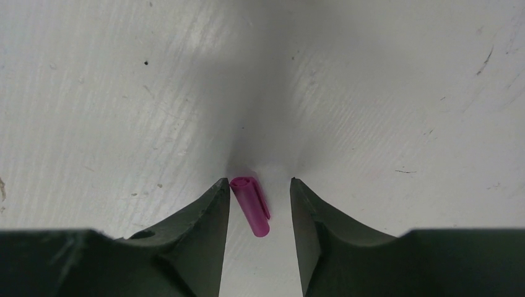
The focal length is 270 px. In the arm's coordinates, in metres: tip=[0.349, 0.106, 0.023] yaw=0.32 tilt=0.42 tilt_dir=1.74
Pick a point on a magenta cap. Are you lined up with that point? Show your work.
Magenta cap: pixel (245, 185)
Going straight down, the gripper lands at: (260, 176)
Offset right in the image ≈ -0.009 m
Offset up in the image ≈ -0.001 m
Image right, in the arm's axes = (cos(yaw), sin(yaw)) = (cos(0.32), sin(0.32)) = (0.949, 0.315)
Image up, in the arm's axes = (-sin(yaw), cos(yaw)) = (-0.315, 0.949)
Move = offset right * image right + offset up * image up = -0.009 * (0.949, 0.315) + (-0.001) * (-0.315, 0.949) = (-0.008, -0.004) m
Goal = tip + move = (0.349, 0.106) + (-0.008, -0.004) = (0.341, 0.102) m
Distance to move = sqrt((-0.008)^2 + (-0.004)^2) = 0.009 m
Lined up (within 0.02 m)? 0.009 < 0.02, so yes
